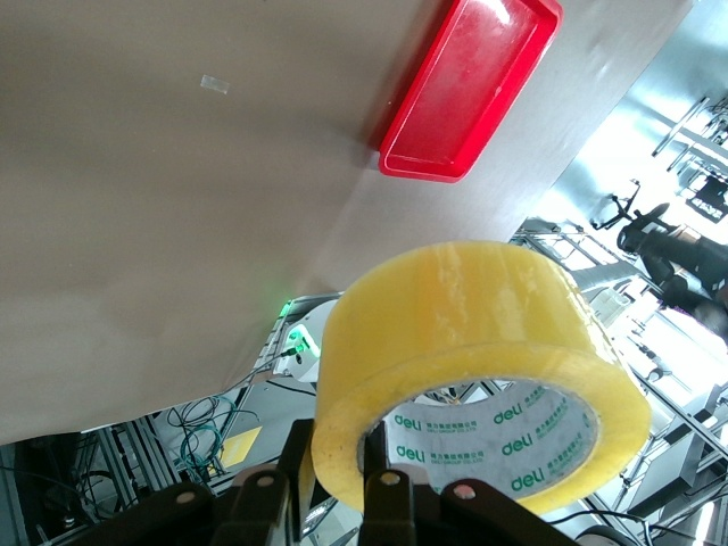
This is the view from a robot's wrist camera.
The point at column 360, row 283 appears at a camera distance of 15 centimetres.
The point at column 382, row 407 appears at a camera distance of 12 centimetres.
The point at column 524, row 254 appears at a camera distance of 14 centimetres.
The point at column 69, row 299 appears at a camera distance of 56 centimetres.
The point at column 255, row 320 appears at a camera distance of 84 centimetres.
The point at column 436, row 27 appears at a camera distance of 62 centimetres.
